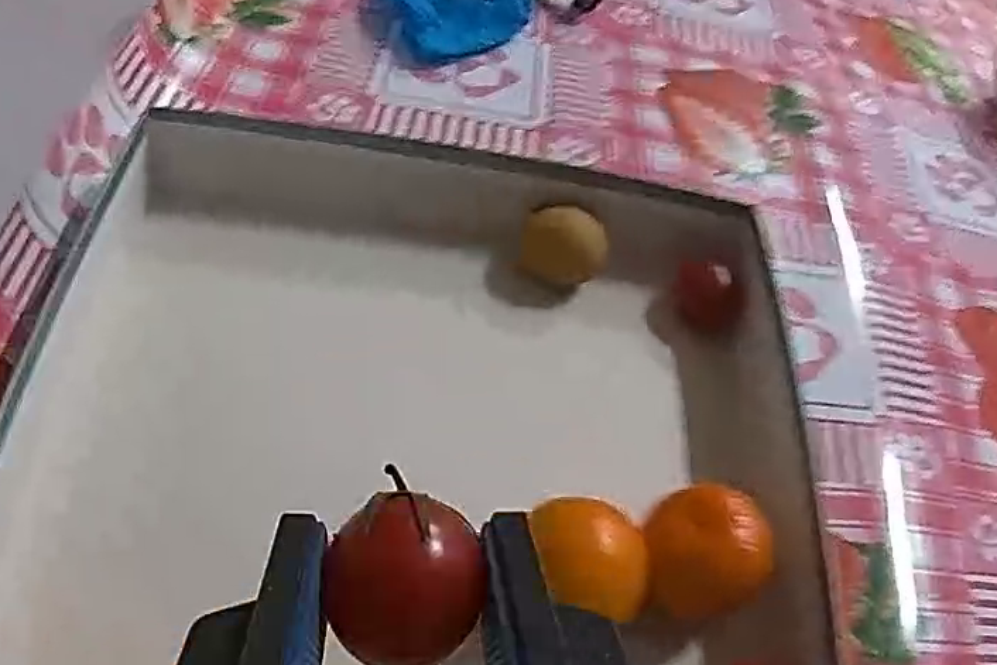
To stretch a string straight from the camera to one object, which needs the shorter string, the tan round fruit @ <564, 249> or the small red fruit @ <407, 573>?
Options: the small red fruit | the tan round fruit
the small red fruit
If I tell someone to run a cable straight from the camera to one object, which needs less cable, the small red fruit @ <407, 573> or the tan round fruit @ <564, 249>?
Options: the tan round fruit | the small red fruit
the small red fruit
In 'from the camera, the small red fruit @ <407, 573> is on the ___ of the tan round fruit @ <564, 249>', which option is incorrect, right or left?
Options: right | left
right
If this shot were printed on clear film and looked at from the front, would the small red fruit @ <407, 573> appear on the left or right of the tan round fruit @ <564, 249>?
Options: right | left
left
